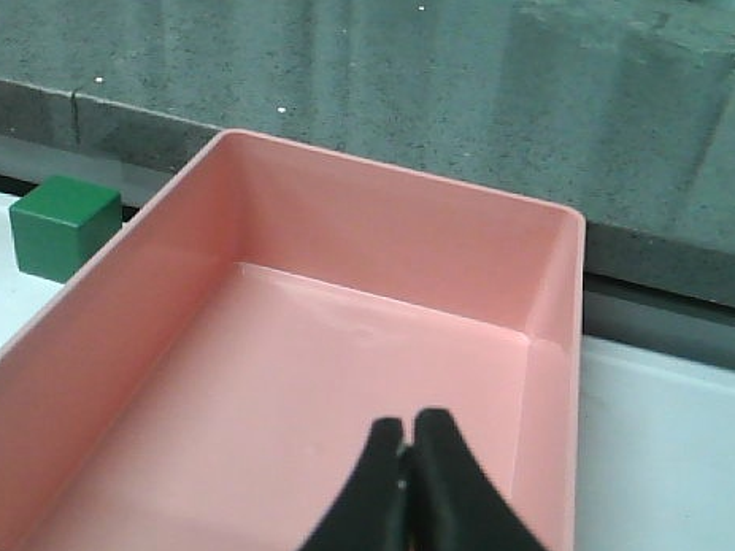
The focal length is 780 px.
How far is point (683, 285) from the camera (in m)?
0.520
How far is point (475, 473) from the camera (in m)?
0.094
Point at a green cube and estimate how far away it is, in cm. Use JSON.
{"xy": [67, 218], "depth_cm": 49.4}
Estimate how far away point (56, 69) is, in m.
0.553
